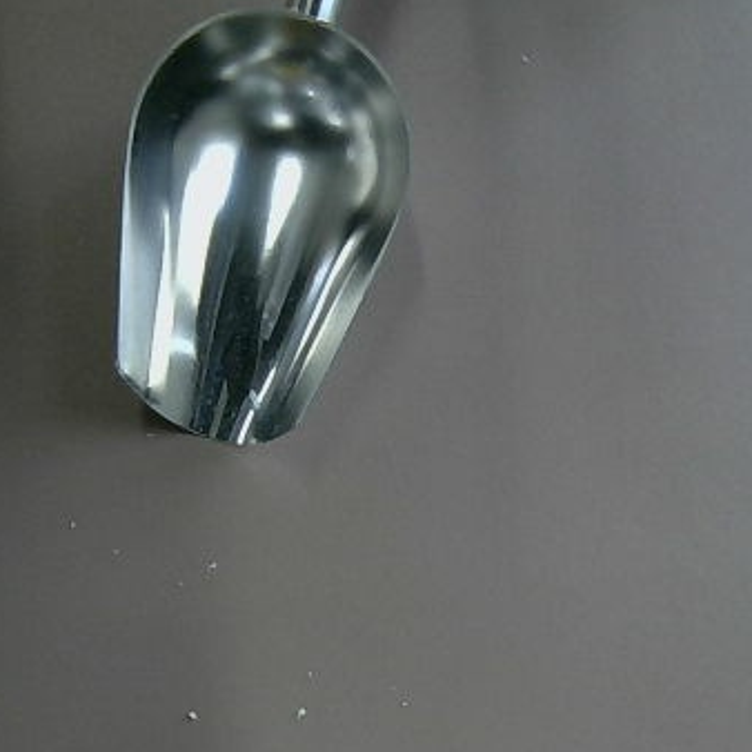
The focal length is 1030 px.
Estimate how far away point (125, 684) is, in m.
0.38
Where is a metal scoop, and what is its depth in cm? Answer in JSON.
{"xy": [263, 248], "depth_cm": 36.5}
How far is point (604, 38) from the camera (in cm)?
39.9
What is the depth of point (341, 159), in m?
0.36
